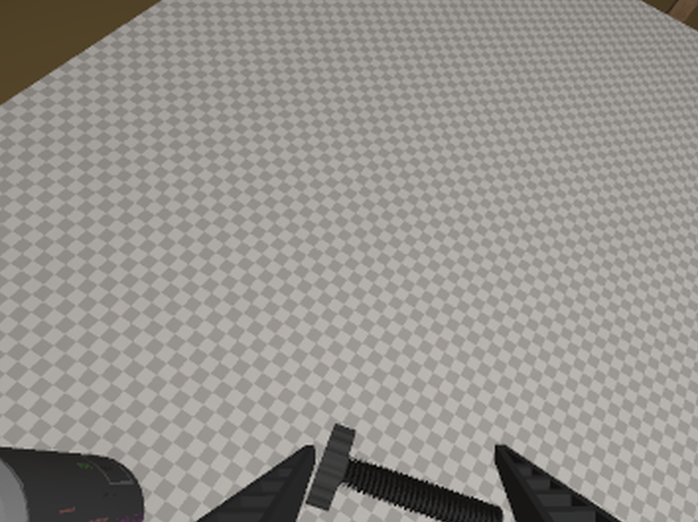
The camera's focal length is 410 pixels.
Operator: Along the tool's pointing axis, how far past the tip is the bolt? Reply in plain English.
Robot: Along the tool axis, the bolt sits beyond the tool tip by 0.055 metres.
Operator: Please estimate how far the spot at pixel <152, 245> lies ahead of the gripper tips along its pointing axis. Reply in plain English.
Robot: The gripper's remaining advance to be level with the spot at pixel <152, 245> is 0.138 metres.
Operator: Must the jaws be moved left so they line up with the spot at pixel <606, 463>? Write 1 for yes and 0 for no.
Robot: 0
Operator: Homework: in the wrist camera image, how far above or below the gripper axis is the bolt? Reply in plain English.
Robot: In the gripper's frame, the bolt sits relative to its pointing line, up or down, at 0.052 metres down.
Operator: if the hand moves 0.3 metres straight ahead, does it still fall short of the spot at pixel <606, 463>
Write 1 for yes and 0 for no.
Robot: 0
Operator: To get my fingers lined up with the bolt, which way and how far do I move sideways? Reply in plain English.
Robot: Lining my fingers up with the bolt takes a sideways move of 0.004 metres to the left.
